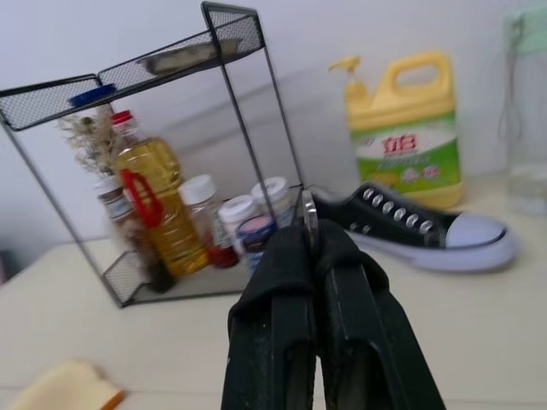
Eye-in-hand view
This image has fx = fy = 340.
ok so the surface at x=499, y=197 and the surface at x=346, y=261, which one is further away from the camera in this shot The surface at x=499, y=197 is further away.
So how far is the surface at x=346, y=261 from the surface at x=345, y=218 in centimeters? Roughly 43.2cm in a straight line.
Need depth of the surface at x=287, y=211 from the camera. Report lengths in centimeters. 53.1cm from the camera.
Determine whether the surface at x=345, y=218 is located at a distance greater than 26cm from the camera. yep
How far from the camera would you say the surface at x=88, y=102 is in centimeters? It's roughly 43.9cm from the lens.
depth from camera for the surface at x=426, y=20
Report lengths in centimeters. Its depth is about 49.7cm.
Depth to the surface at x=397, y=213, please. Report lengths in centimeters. The surface at x=397, y=213 sits about 43.9cm away.
